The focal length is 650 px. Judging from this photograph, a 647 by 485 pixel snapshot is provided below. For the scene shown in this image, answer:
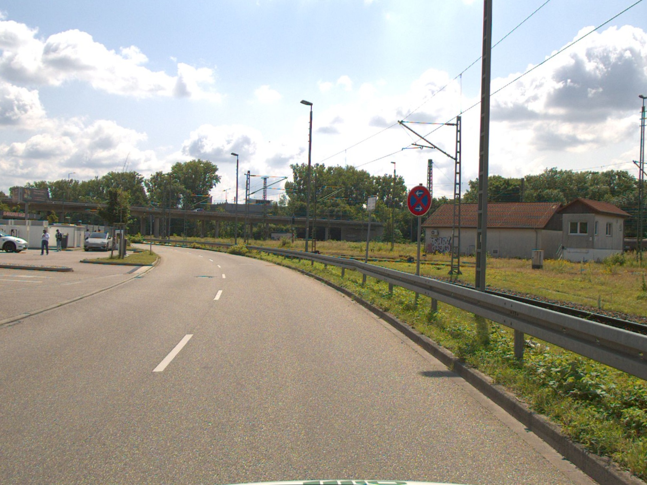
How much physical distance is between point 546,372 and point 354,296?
34.4ft

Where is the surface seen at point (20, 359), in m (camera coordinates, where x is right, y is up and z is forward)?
(-3.97, -1.46, 8.52)

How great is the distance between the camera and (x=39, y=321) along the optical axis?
41.2 ft

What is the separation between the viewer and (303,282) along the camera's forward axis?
23.5 meters

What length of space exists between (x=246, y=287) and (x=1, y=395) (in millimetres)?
14591

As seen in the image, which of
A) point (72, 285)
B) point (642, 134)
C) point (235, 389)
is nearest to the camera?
point (235, 389)

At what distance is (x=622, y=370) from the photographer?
523cm

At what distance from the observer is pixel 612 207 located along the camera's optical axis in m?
69.2

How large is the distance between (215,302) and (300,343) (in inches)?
264

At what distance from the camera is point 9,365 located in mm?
8061

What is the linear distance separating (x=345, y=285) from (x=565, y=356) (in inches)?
501

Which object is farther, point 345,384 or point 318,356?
point 318,356

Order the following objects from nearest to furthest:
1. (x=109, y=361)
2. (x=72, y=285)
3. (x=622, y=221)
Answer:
1. (x=109, y=361)
2. (x=72, y=285)
3. (x=622, y=221)

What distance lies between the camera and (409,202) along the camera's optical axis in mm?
13519

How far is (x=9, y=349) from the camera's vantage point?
30.4ft

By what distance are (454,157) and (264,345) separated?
24.9m

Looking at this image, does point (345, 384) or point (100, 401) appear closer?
point (100, 401)

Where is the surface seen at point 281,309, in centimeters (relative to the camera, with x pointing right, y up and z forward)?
(-94, -143, 1457)

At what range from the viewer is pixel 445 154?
32.4m

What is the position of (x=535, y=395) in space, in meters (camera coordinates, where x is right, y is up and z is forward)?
(1.92, -1.32, 5.94)

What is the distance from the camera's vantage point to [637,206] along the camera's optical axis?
1939 inches

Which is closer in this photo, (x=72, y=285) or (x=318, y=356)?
(x=318, y=356)

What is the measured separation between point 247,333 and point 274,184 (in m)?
52.3
